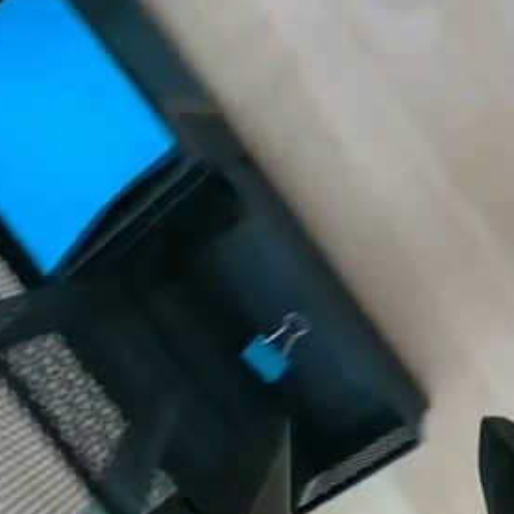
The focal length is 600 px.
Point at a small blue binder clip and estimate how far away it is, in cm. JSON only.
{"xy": [267, 352], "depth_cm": 21.8}
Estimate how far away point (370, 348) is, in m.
0.21
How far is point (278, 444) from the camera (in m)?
0.09
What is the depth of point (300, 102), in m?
0.20
